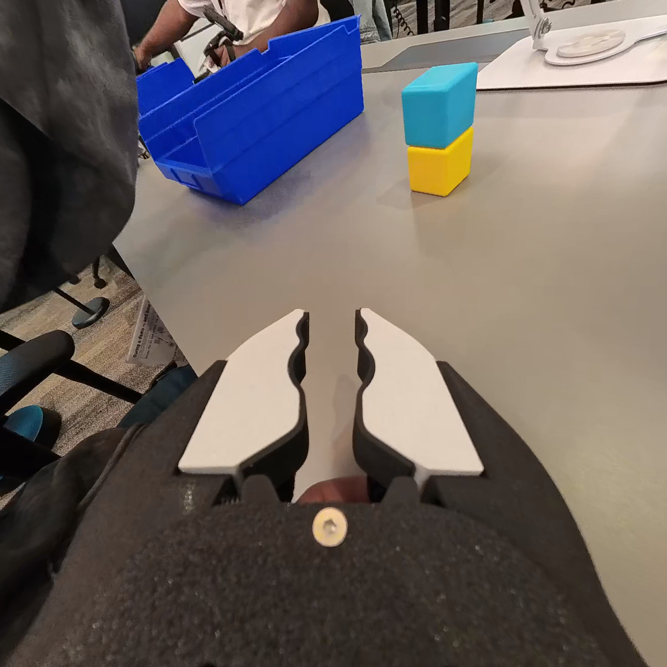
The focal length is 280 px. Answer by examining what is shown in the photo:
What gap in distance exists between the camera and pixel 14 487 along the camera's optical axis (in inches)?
43.41

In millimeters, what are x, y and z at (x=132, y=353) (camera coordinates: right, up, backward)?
(-528, -52, -735)

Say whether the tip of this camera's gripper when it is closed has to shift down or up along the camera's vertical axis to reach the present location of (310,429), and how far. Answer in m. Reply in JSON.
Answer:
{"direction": "down", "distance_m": 0.069}

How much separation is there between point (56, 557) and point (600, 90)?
0.68 metres

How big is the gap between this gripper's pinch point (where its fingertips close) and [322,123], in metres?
0.40

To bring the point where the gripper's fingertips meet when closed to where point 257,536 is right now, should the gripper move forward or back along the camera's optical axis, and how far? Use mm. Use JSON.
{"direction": "back", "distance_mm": 96}

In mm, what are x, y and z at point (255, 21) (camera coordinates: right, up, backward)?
(-287, 1152, -1033)

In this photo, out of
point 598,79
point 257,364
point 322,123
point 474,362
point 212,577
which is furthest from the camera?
point 322,123

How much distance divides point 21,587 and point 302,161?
52.4 cm

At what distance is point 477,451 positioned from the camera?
66 mm

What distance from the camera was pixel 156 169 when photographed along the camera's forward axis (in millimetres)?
620

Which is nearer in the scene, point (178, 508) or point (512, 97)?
point (178, 508)

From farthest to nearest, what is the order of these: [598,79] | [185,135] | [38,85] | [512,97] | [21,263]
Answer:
[185,135], [512,97], [598,79], [21,263], [38,85]

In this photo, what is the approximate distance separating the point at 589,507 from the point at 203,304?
0.995 ft

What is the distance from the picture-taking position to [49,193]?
0.22m

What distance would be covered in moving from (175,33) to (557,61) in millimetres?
1439

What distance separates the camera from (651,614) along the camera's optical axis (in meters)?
0.10

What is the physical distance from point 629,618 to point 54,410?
6.446 ft

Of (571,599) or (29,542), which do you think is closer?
(571,599)

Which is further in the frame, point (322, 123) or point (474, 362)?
point (322, 123)

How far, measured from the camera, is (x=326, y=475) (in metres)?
0.15

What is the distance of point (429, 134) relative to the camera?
0.23 meters

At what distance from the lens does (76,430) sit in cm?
124.4

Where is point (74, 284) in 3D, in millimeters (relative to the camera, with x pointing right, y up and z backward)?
(-1966, 370, -2121)

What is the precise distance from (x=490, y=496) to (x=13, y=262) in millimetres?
317

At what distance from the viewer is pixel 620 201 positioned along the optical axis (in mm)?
201

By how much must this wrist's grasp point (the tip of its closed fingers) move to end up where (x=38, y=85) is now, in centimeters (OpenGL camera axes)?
(-19.8, 15.7, -4.5)
